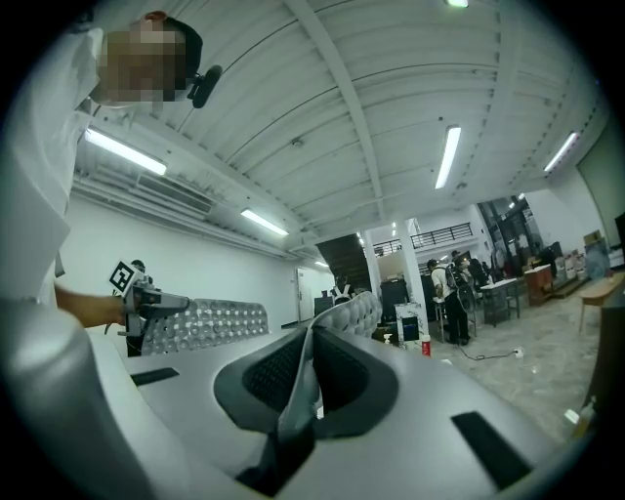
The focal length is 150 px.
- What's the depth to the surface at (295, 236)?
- Approximately 160.3 in.
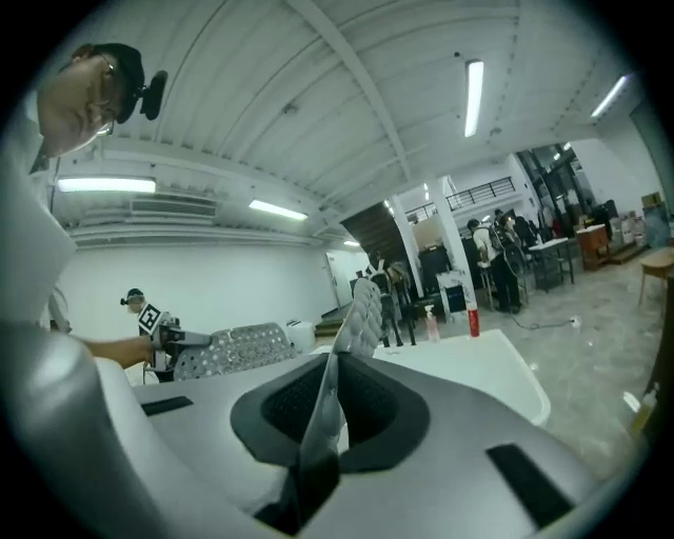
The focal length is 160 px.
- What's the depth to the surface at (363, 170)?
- Approximately 99.1 in.
